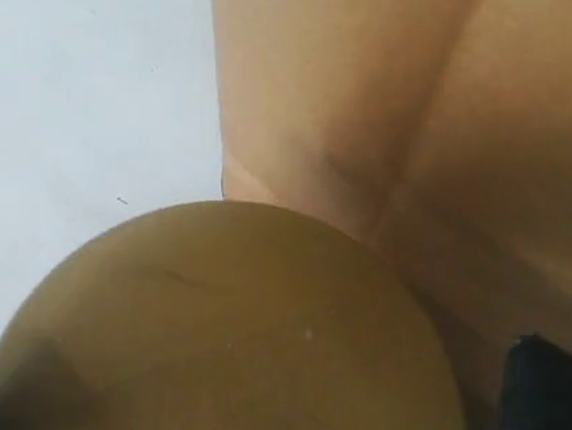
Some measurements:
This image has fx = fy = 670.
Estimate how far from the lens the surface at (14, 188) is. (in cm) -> I'd estimate 33.0 cm.
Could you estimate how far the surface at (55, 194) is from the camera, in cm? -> The camera is 32.9 cm from the surface at (55, 194).
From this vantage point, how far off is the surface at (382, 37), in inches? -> Somewhere near 4.9 in.
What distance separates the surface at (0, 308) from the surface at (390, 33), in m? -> They're about 0.247 m apart.
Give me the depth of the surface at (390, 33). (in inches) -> Around 4.8 in.
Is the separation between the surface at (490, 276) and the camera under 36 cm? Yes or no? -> Yes
